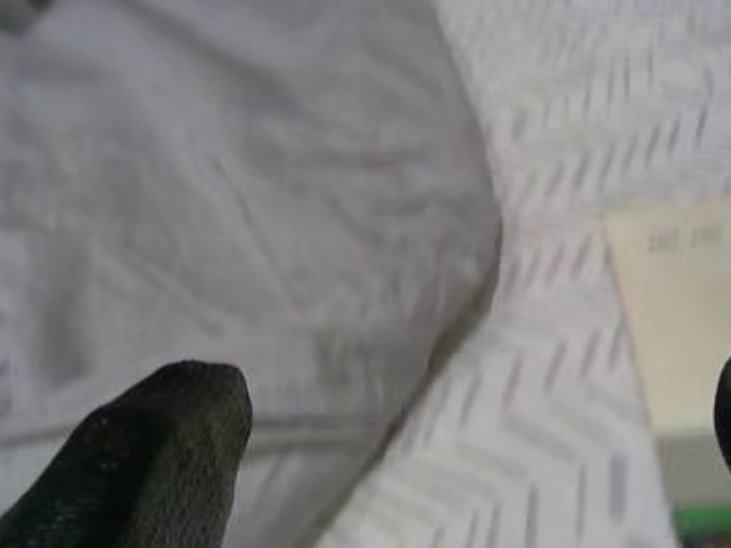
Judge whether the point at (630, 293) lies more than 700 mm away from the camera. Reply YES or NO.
NO
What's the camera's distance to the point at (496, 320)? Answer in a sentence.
The z-distance from the camera to the point at (496, 320) is 388 mm.
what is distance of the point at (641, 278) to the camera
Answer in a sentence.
From where the picture was taken, the point at (641, 278) is about 375 mm away.
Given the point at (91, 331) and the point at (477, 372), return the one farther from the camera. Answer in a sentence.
Between the point at (91, 331) and the point at (477, 372), the one lying at greater depth is the point at (91, 331).
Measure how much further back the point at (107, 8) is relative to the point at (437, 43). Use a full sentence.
The depth of the point at (107, 8) minus the depth of the point at (437, 43) comes out to 205 mm.
